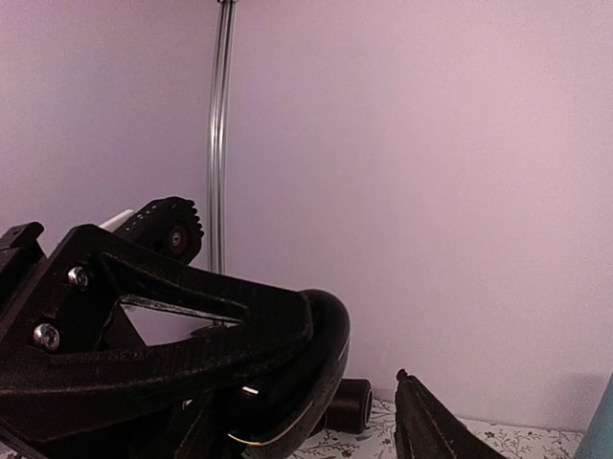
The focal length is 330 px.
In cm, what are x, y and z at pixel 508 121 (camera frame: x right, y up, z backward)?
(31.9, 16.9, -43.5)

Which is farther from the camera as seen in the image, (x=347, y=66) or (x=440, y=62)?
(x=347, y=66)

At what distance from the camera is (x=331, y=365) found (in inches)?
2.94

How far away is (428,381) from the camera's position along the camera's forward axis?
1.742ft

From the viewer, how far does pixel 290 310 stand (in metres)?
0.074

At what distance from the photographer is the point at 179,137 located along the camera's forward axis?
2.231ft

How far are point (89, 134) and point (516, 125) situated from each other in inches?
29.10

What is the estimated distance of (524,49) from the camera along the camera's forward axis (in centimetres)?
39.9

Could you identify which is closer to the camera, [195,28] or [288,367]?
[288,367]

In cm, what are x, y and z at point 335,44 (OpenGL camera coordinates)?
(5.6, 36.7, -58.3)

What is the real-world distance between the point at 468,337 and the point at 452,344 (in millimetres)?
32

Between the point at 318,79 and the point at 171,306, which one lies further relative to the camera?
the point at 318,79

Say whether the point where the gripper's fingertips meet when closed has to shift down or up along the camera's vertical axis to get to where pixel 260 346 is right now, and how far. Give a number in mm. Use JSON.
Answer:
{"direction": "up", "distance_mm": 28}

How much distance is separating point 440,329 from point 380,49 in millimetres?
518

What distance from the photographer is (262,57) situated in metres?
0.681

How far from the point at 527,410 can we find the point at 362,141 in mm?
585

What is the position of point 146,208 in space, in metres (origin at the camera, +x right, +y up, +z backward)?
(-0.080, 0.009, -0.149)

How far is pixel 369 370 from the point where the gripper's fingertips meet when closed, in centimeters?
56.6

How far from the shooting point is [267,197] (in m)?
0.701

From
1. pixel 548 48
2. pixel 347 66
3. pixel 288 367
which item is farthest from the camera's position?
pixel 347 66

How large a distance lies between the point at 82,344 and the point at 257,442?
4.9 centimetres

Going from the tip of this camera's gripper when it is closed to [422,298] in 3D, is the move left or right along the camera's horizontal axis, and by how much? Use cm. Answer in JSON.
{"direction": "right", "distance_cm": 19.9}

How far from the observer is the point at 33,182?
1.355 ft

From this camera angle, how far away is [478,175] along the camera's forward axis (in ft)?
1.545

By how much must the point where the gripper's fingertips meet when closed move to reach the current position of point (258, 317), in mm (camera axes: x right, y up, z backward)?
(-12, 32, 24)

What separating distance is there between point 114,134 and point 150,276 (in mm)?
608

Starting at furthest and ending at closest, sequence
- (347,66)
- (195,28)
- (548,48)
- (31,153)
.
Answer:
(195,28) > (347,66) > (31,153) > (548,48)
